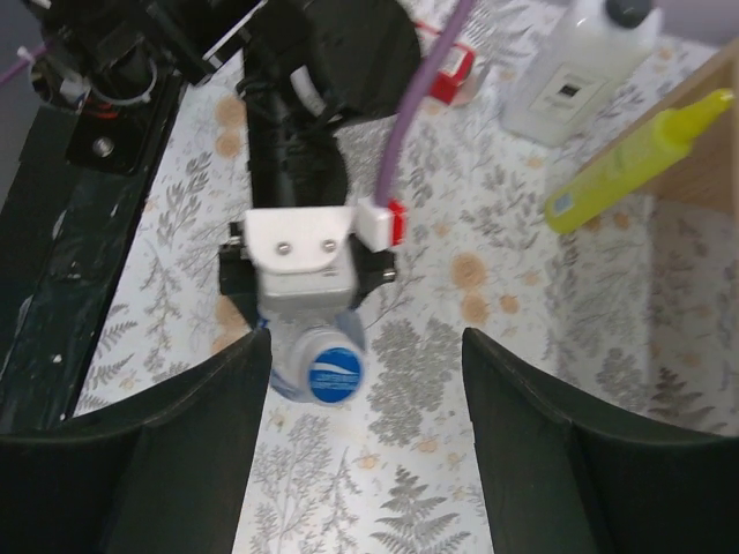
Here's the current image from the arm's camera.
Tell me the distance between the camera and the surface at [552, 70].
Approx. 42.2 centimetres
From this vantage point, how far off is the surface at [142, 461]?
Approx. 6.7 centimetres
Looking at this photo, what's the depth of the surface at [116, 532]?
Approx. 6.4 centimetres
What's the z-distance of the surface at [19, 65] from the camera?
Approx. 46.9 centimetres
In this image, which is closer: the surface at [288, 396] or the surface at [285, 39]?
The surface at [285, 39]
the depth at the surface at [157, 76]?
Approx. 47.6 centimetres
